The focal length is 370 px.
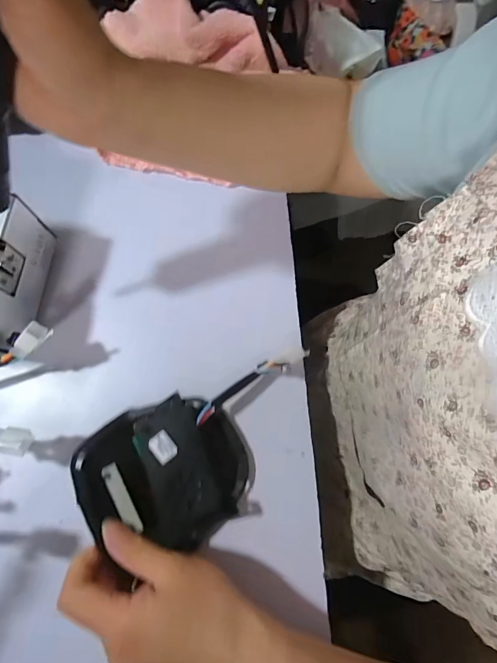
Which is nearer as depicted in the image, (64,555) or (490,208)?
(490,208)

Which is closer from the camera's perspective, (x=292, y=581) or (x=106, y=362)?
(x=292, y=581)

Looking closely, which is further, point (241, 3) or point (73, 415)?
point (241, 3)

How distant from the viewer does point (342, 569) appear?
1.458 feet

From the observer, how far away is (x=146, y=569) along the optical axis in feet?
0.850

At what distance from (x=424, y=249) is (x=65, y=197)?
342 millimetres

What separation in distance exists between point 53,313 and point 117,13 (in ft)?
1.109

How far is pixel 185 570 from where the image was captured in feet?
0.854

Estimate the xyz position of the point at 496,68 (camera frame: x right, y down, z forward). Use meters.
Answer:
(0.130, -0.138, 0.194)

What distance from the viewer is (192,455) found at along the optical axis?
0.301 metres

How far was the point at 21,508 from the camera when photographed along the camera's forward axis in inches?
12.56

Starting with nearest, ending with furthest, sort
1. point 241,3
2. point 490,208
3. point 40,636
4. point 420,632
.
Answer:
point 490,208
point 40,636
point 241,3
point 420,632

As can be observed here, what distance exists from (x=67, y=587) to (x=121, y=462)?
86 mm

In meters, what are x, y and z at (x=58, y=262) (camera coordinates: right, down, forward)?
(-0.193, -0.070, 0.375)

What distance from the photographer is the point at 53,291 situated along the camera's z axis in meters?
0.368

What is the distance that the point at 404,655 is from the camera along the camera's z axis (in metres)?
0.503

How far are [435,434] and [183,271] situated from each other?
260 mm

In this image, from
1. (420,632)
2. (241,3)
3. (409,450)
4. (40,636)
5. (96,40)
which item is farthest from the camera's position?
(420,632)

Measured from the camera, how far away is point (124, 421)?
0.324 metres

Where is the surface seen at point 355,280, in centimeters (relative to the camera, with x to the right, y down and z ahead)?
(17.3, -8.2, 59.6)

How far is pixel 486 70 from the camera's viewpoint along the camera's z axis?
0.650 feet

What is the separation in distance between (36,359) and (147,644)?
0.247 m

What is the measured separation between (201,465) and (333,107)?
0.990 ft
